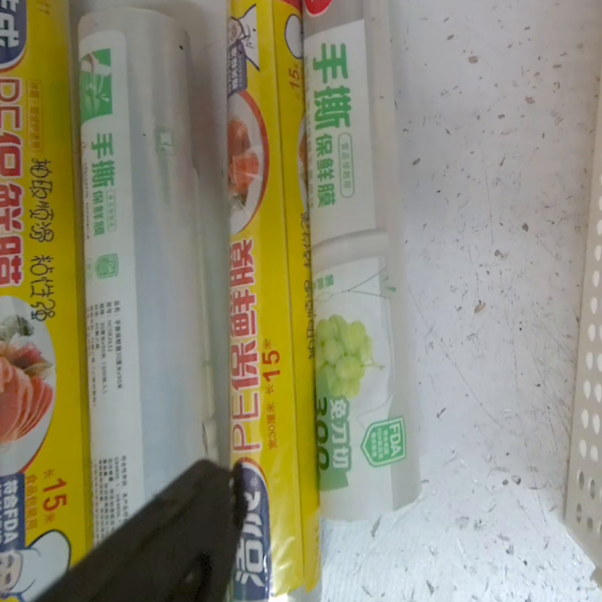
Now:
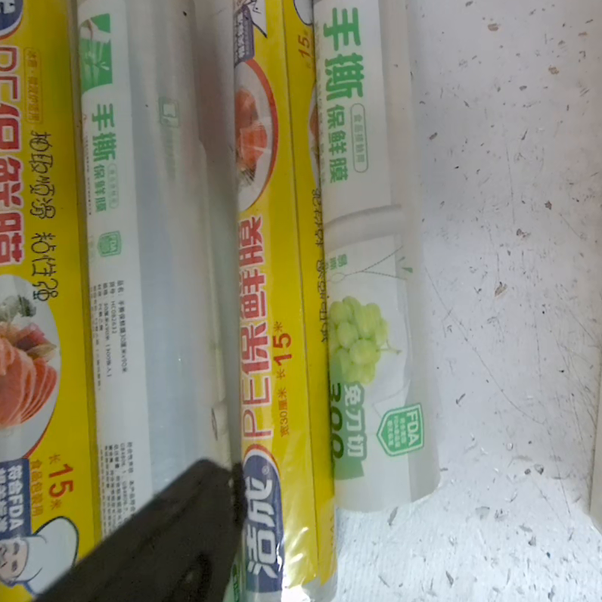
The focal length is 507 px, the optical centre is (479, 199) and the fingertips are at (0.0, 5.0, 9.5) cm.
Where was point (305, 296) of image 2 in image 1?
[293, 315]
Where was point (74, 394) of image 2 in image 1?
[69, 410]
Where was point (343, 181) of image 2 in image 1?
[331, 205]
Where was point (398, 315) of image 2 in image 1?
[382, 333]
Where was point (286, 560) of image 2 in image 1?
[273, 569]
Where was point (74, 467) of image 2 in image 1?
[68, 482]
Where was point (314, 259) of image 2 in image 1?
[302, 279]
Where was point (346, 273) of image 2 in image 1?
[333, 292]
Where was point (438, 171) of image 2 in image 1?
[421, 195]
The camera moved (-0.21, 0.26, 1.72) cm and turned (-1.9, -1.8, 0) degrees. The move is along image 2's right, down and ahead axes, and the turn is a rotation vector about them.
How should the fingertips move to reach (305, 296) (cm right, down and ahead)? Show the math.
In image 1: (293, 315)
Lens distortion: small
Corrected for the turn = (293, 315) rotated by (1.9, 1.8, 0) degrees = (312, 296)
Parallax in x = 312 - 305 = 7 px, too small to triangulate
Depth ≈ 23.4 cm
Right of the camera ≈ -8.0 cm
Down from the camera ≈ 4.2 cm
From the fingertips = (right, down, depth) - fingertips = (-8.0, 4.2, 23.4) - (0.0, 5.0, 9.5) = (-8.0, -0.8, 13.9) cm
Is that point where the fingertips would close? no
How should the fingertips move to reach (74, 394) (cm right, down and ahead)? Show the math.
In image 1: (69, 410)
Lens distortion: small
Corrected for the turn = (69, 410) rotated by (1.9, 1.8, 0) degrees = (100, 386)
Parallax in x = 100 - 74 = 26 px
Pixels from centre = 100 - 479 = -379 px
Depth = (focal length · move right - pixels from centre · move ahead) / parallax = (507 · (-0.21) - (-379) · 1.72) / 26 = (-106.47 - (-651.88)) / 26 = 545.41 / 26 = 21.0 cm
Right of the camera ≈ -16.8 cm
Down from the camera ≈ 7.6 cm
From the fingertips = (right, down, depth) - fingertips = (-16.8, 7.6, 21.0) - (0.0, 5.0, 9.5) = (-16.8, 2.6, 11.5) cm
Is that point where the fingertips would close? no
